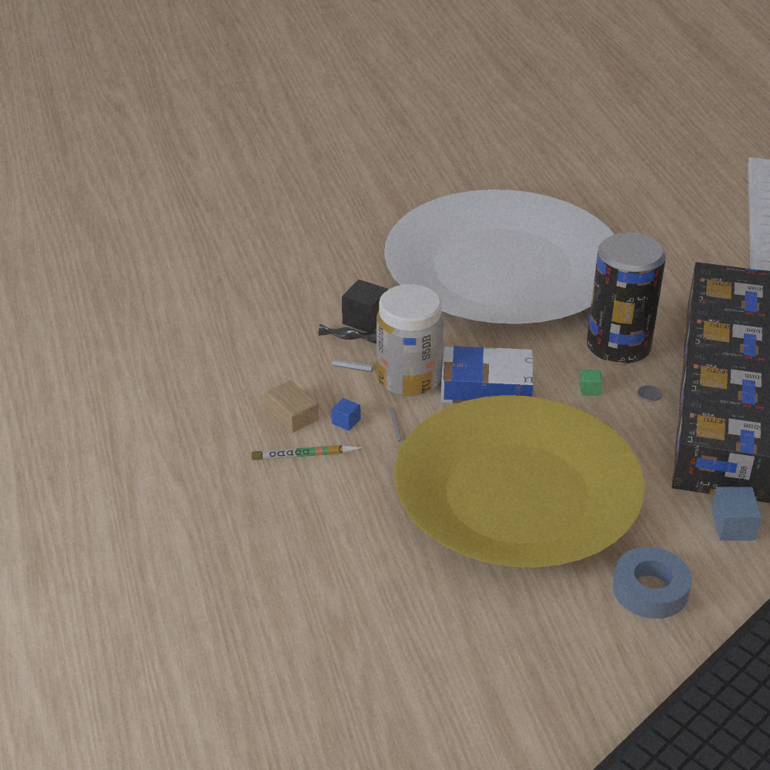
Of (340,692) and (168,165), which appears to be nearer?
(340,692)

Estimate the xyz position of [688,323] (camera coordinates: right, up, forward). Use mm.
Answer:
(308, 63, 1377)

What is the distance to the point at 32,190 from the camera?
5.375 ft

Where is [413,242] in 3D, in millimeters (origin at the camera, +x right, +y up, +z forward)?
(32, 160, 1530)

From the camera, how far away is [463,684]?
107.0 centimetres

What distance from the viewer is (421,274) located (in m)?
1.49

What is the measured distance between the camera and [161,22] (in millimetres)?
2003

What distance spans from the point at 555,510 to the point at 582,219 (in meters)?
0.46

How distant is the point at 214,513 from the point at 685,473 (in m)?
0.42

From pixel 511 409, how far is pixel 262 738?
0.42m

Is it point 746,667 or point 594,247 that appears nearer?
point 746,667

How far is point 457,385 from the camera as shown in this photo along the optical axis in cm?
131.9

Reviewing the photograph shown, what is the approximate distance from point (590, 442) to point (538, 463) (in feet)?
0.18

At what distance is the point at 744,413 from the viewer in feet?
4.06

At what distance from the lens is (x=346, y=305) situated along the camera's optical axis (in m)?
1.42

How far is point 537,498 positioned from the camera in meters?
1.23

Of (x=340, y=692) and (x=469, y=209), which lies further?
(x=469, y=209)
